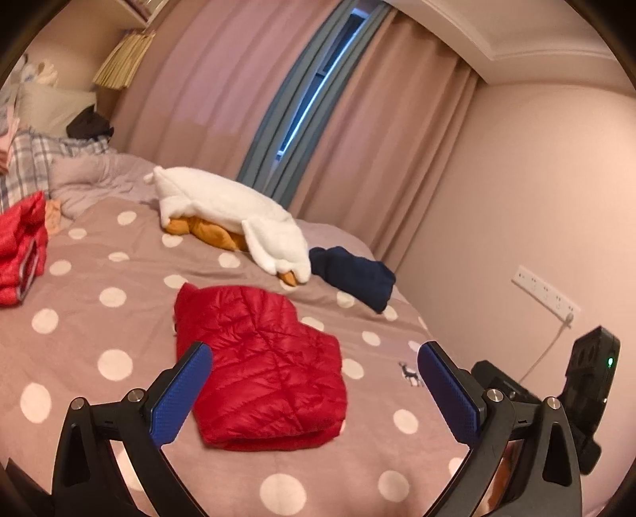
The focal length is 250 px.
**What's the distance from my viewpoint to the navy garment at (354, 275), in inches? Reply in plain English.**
The navy garment at (354, 275) sits 32.6 inches from the camera.

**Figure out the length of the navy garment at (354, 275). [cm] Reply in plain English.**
The true length of the navy garment at (354, 275), not its pixel size, is 32.4 centimetres.

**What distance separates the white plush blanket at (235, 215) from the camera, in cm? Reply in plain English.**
Measured from the camera, the white plush blanket at (235, 215) is 71.2 centimetres away.

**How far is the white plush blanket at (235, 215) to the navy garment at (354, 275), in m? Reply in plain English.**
Measured point to point, the white plush blanket at (235, 215) and the navy garment at (354, 275) are 0.438 metres apart.

